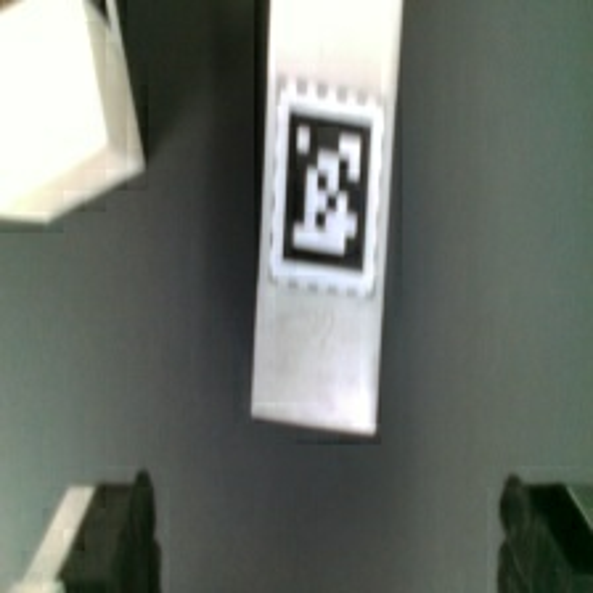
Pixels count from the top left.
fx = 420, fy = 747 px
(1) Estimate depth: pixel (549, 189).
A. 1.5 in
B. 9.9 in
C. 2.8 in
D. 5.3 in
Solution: D
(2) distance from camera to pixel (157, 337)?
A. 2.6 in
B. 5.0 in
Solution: B
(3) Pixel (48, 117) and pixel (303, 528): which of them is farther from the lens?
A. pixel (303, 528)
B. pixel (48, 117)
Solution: A
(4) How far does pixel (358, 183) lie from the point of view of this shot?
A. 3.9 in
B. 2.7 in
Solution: A
